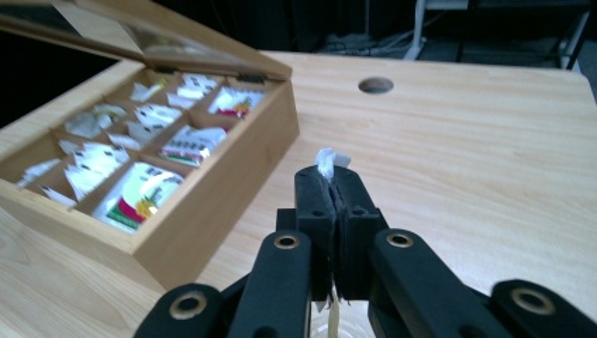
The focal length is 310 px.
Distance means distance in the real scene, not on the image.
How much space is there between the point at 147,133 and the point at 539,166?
0.381m

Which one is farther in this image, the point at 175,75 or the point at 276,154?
the point at 175,75

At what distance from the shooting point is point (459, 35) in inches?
75.59

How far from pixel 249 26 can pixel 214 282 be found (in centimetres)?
164.8

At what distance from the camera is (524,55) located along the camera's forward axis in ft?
5.579

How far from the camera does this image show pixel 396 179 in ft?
1.001

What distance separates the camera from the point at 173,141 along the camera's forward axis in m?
0.291

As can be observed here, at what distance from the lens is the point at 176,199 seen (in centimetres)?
22.2

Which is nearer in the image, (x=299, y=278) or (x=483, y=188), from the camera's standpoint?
(x=299, y=278)

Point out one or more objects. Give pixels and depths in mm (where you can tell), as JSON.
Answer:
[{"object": "wooden table", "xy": [492, 175], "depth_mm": 292}, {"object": "small white paper tag", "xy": [325, 162]}]

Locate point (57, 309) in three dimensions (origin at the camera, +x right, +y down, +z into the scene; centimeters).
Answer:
(-20.1, 11.7, 25.3)

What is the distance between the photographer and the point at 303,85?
1.538 feet

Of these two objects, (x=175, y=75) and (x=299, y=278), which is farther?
(x=175, y=75)

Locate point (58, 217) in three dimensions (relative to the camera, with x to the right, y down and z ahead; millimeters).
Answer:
(-179, 36, 226)

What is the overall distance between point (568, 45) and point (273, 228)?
6.865 ft

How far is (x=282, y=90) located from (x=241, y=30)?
1.534 metres

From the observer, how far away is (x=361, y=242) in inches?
3.02

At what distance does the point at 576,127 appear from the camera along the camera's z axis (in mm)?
323
